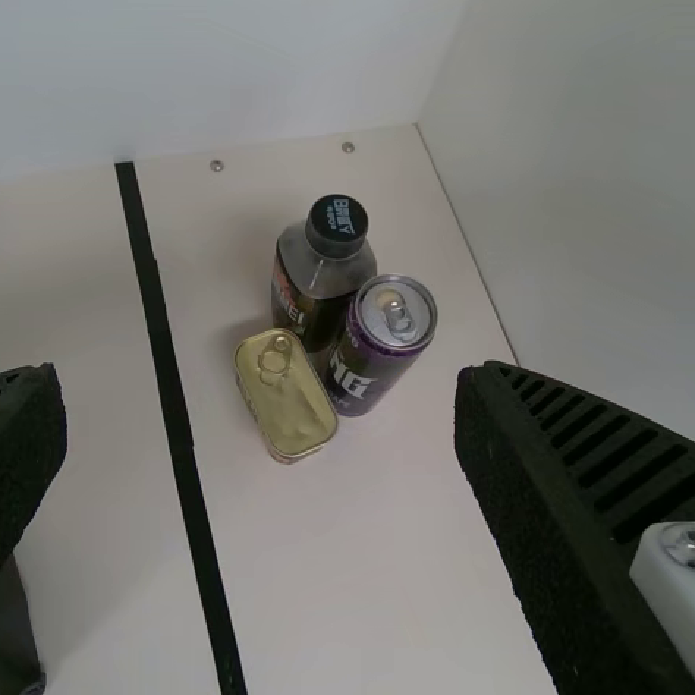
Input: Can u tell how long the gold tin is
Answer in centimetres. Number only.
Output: 10.3
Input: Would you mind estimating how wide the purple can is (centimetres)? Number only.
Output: 5.4
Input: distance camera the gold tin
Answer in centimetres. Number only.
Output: 44.7
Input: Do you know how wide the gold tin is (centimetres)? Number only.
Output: 5.9
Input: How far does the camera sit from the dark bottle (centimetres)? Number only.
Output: 40.5
